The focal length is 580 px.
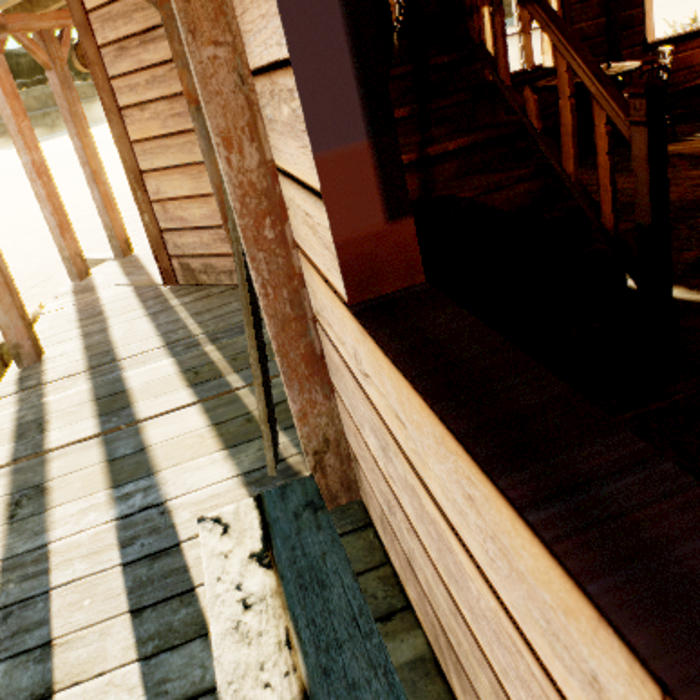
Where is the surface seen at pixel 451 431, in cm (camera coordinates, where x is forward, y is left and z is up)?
(92, -15, -12)

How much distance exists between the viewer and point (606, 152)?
103 inches

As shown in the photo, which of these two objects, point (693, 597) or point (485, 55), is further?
point (485, 55)

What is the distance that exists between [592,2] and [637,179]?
675 centimetres

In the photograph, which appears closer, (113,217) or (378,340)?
(378,340)

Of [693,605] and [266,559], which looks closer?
[693,605]

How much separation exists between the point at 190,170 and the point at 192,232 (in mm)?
574

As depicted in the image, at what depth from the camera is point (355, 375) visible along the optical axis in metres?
1.62

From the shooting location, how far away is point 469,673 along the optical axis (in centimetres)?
144

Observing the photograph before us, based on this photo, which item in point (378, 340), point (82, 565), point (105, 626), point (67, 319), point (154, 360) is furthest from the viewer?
point (67, 319)

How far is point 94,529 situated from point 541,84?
6.18 metres

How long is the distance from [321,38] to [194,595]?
1.92 meters

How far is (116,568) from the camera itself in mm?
2380

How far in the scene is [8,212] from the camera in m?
16.4

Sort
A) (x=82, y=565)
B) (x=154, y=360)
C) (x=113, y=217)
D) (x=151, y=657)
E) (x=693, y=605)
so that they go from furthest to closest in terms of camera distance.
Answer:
(x=113, y=217), (x=154, y=360), (x=82, y=565), (x=151, y=657), (x=693, y=605)

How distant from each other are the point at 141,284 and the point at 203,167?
167 centimetres

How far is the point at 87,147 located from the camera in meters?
6.07

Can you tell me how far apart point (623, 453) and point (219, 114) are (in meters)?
1.44

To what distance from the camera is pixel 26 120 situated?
5426 mm

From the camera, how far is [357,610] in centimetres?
149

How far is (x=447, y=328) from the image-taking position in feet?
3.90

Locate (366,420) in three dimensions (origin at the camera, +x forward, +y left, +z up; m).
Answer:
(1.70, -0.04, -0.19)

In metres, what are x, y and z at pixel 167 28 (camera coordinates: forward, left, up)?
(3.67, 1.28, 2.25)
